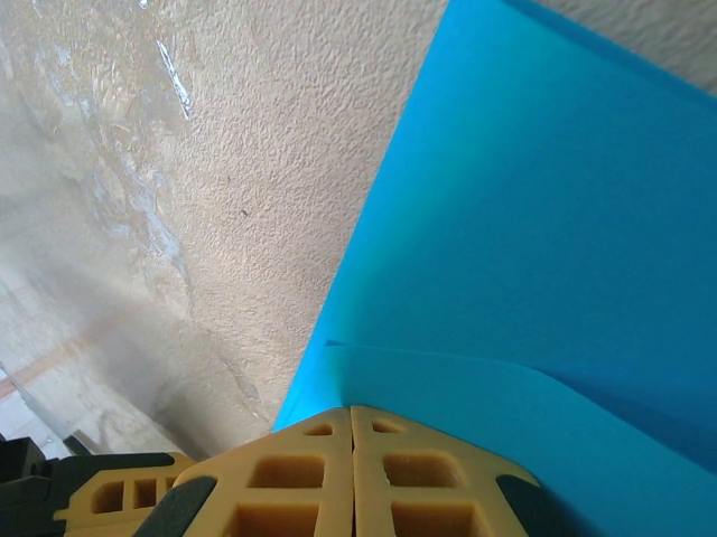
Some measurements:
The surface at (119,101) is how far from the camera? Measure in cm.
8.8 centimeters.

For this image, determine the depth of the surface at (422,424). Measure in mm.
81 millimeters.

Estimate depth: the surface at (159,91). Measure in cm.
7.8 centimeters.

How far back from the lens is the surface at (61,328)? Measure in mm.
230 millimeters.

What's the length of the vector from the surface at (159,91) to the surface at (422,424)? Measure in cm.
7.7 centimeters.

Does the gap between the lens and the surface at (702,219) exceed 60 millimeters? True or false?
False.

